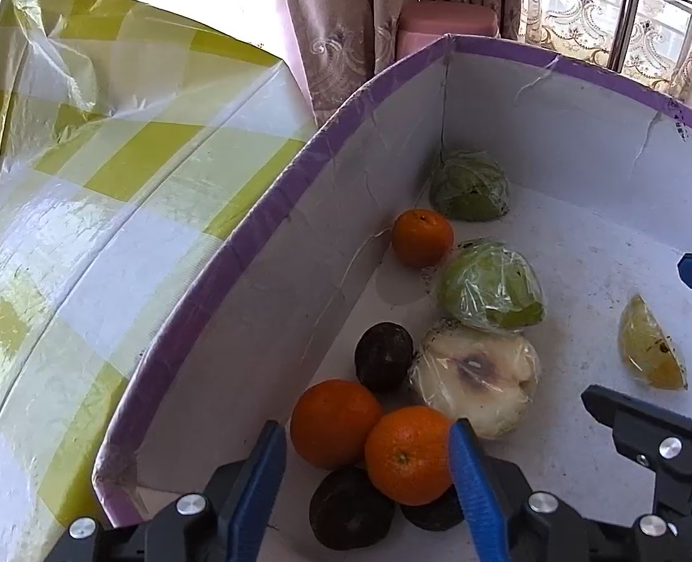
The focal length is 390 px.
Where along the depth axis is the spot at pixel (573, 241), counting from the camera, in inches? It's 9.6in away.
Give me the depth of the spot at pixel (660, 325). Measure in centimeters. Roughly 19.7cm.
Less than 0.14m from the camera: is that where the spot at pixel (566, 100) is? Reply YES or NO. NO
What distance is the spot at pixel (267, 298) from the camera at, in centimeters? Somewhere near 14.7cm.
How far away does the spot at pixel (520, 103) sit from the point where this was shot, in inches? Around 9.2in.
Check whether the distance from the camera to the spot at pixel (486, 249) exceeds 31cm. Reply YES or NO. NO
